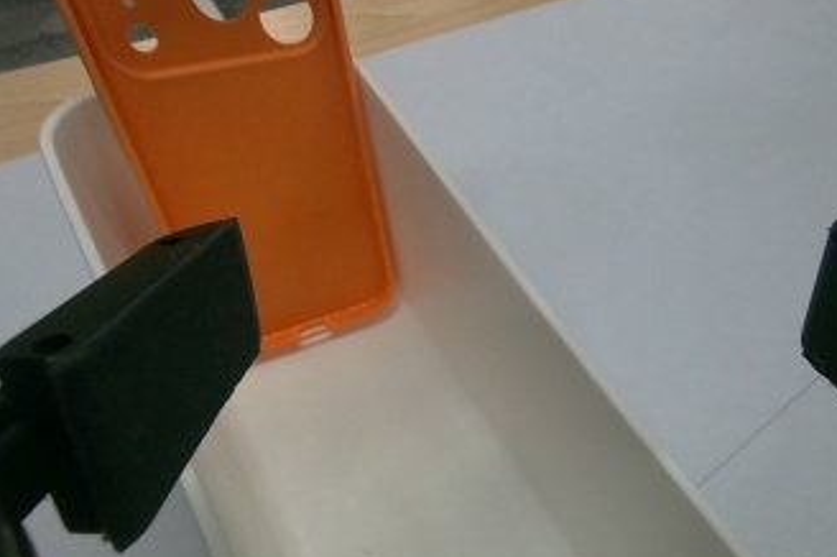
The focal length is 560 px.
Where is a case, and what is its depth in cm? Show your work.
Location: (228, 144)
Edges: (141, 180), (362, 86)
Size in the image = √((362 − 141)² + (180 − 86)²) = 240 px
True size ≈ 7.8 cm
Distance from the camera = focal length × true size ÷ size in the image = 560 × 7.8 ÷ 240 = 18.2 cm
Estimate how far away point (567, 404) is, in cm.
15.9
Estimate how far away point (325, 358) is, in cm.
22.9
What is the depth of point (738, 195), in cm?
32.2
